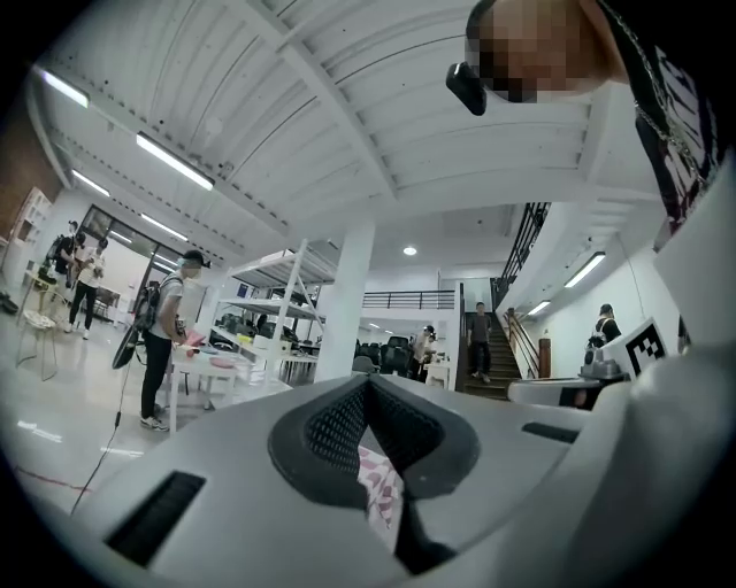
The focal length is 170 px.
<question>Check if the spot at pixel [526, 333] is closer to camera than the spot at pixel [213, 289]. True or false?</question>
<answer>true</answer>
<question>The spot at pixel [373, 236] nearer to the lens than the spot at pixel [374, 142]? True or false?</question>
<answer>false</answer>
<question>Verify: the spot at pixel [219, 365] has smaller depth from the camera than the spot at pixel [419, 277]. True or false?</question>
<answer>true</answer>
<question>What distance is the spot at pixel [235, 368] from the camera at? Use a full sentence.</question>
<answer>Seen from the camera, the spot at pixel [235, 368] lies at a depth of 1.31m.</answer>
